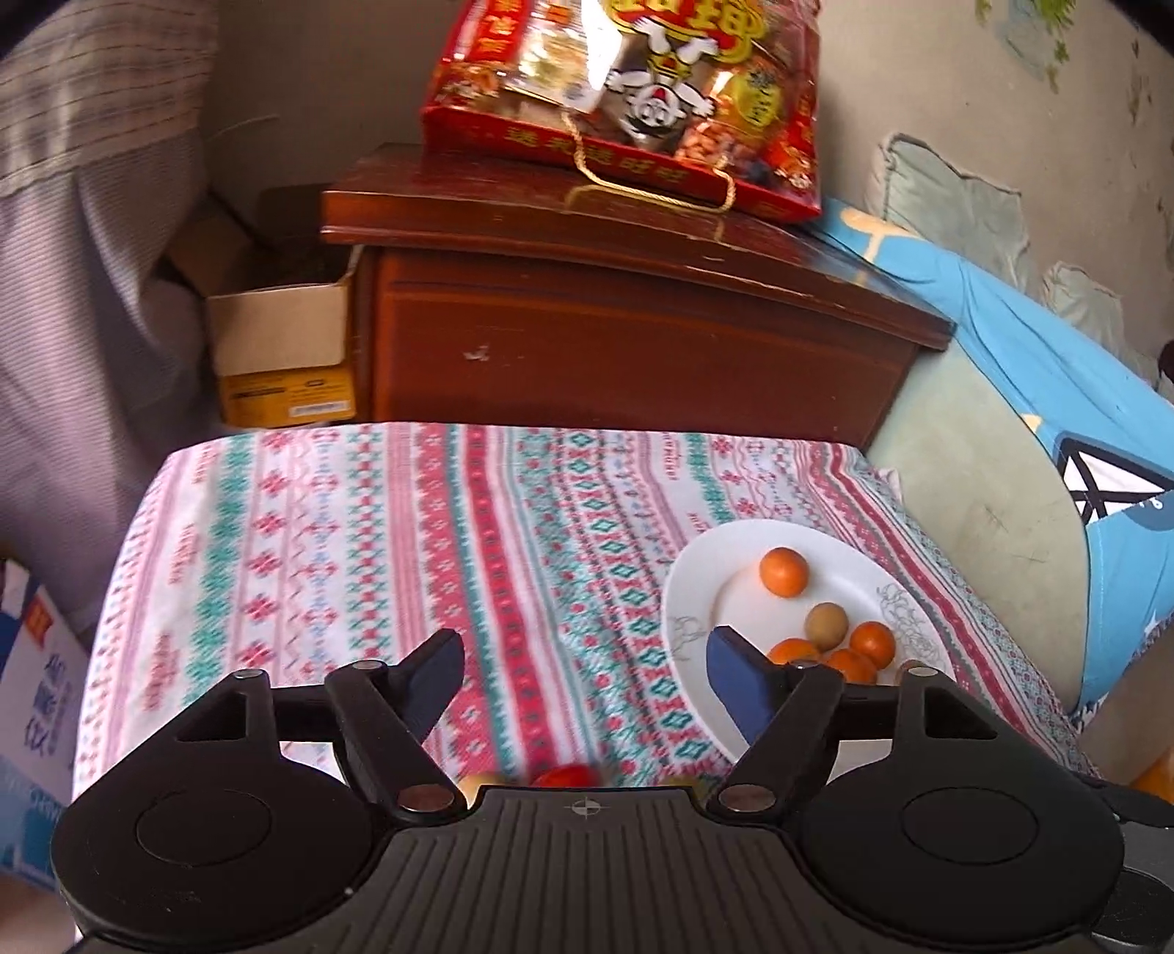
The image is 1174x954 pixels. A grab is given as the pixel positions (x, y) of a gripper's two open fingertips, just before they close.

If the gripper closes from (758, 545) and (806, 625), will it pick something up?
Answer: Yes

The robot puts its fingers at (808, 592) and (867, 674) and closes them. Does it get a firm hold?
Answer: No

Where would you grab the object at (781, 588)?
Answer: [[728, 566], [821, 600]]

